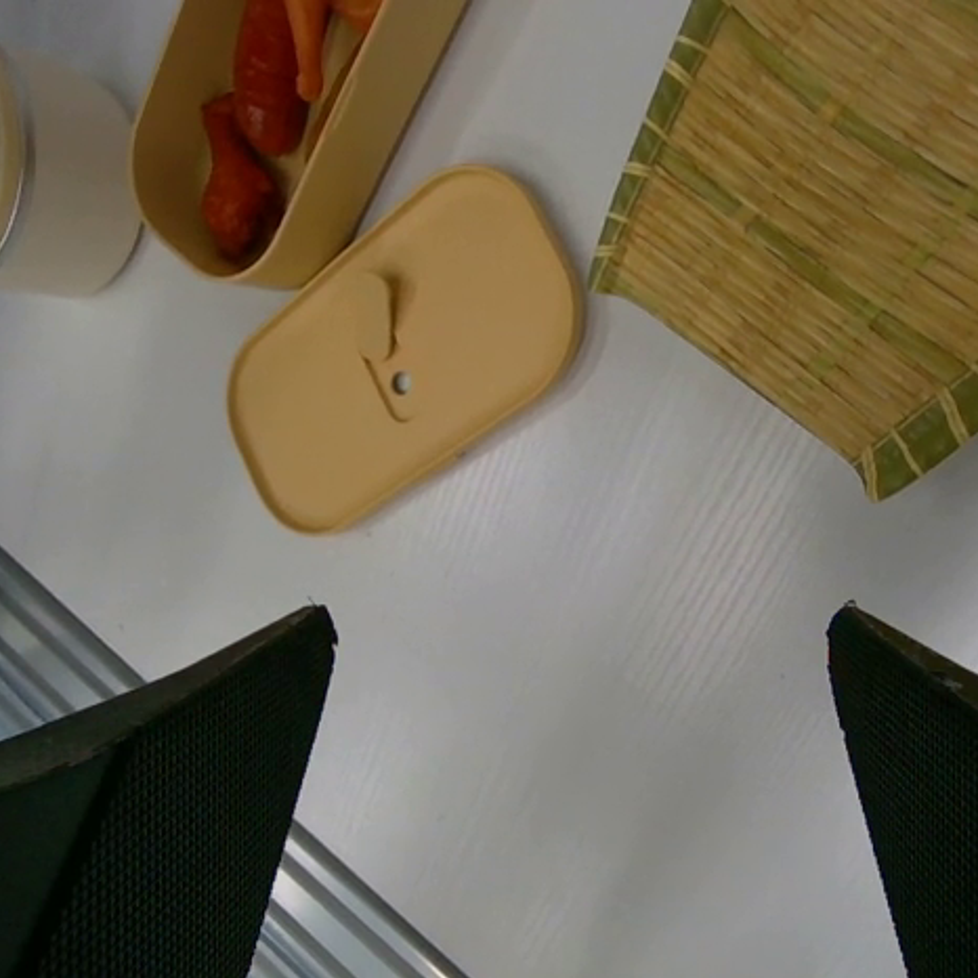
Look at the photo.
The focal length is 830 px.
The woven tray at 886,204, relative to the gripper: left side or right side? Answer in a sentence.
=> With the gripper as reference, the woven tray at 886,204 sits to the right.
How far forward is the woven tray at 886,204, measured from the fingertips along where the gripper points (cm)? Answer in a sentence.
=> Depth-wise, along the approach, the woven tray at 886,204 lies in front of the fingers by 16.1 cm.
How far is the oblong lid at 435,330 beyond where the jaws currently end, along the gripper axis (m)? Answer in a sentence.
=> The approach-axis offset between the TCP and the oblong lid at 435,330 is 0.199 m.
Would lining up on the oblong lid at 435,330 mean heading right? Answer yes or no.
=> No
